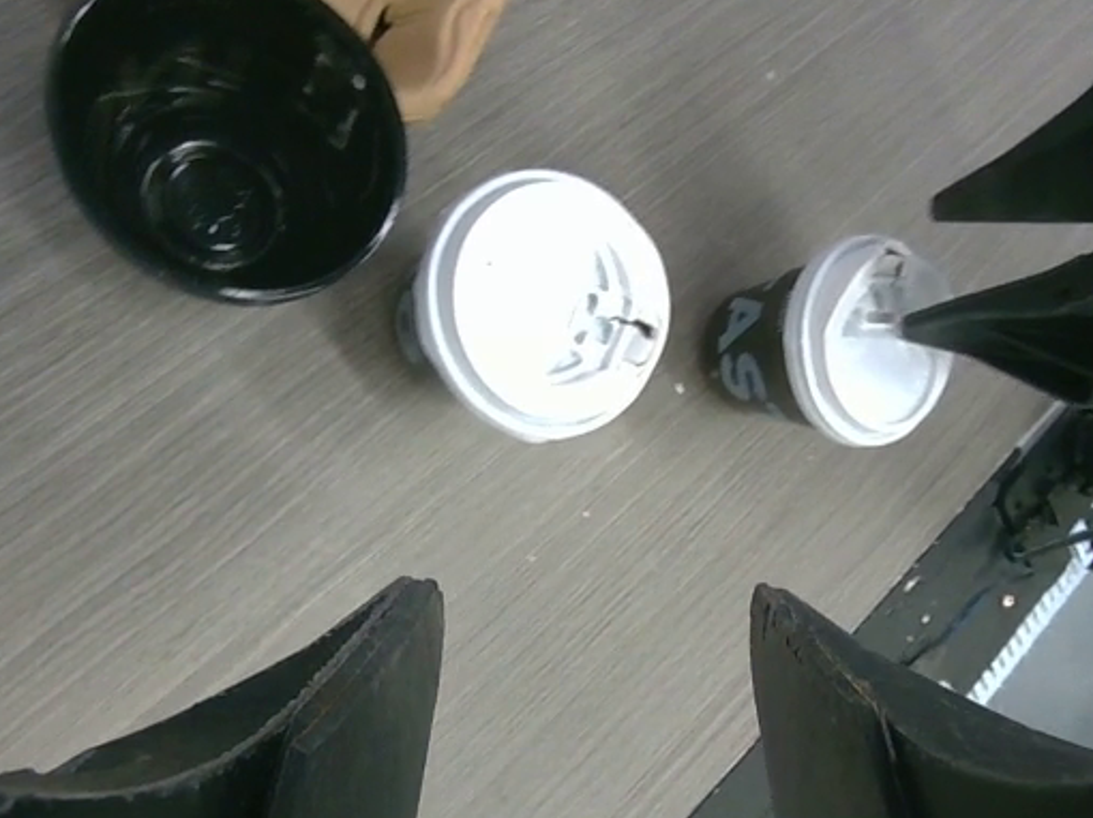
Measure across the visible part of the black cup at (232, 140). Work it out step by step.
Physical size ~ 8.7 cm
Edges: (54, 140), (403, 140)
Size in pixels = 403 - 54 = 349 px
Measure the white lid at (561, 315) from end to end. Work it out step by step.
Physical size ~ 8.5 cm
Edges: (433, 239), (652, 370)
Size in pixels = sqrt((652 - 433)**2 + (370 - 239)**2) = 255 px
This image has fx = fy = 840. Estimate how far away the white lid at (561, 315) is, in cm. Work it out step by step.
Depth = focal length * physical size / size in pixels = 840 * 8.5 / 255 = 28.0 cm
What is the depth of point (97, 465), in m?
0.303
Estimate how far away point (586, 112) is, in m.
0.388
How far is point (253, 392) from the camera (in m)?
0.327
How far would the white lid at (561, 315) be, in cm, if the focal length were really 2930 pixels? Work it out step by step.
Depth = focal length * physical size / size in pixels = 2930 * 8.5 / 255 = 97.7 cm
